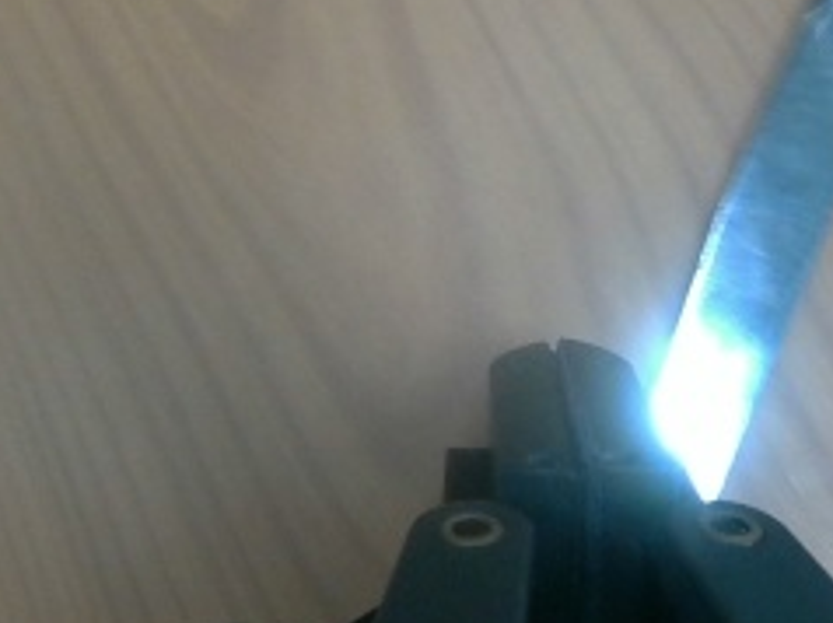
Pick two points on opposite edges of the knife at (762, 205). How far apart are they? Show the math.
Physical span ≈ 1.6 cm
Opposite edges: (725, 190), (823, 230)
Apparent span = √((823 − 725)² + (230 − 190)²) = 106 px
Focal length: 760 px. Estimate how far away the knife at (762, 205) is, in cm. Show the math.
Distance from the camera = focal length × physical span ÷ apparent span = 760 × 1.6 ÷ 106 = 11.5 cm
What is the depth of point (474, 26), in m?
0.12
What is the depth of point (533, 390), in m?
0.09
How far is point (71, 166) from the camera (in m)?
0.12
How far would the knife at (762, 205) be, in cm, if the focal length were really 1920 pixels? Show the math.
Distance from the camera = focal length × physical span ÷ apparent span = 1920 × 1.6 ÷ 106 = 29.0 cm
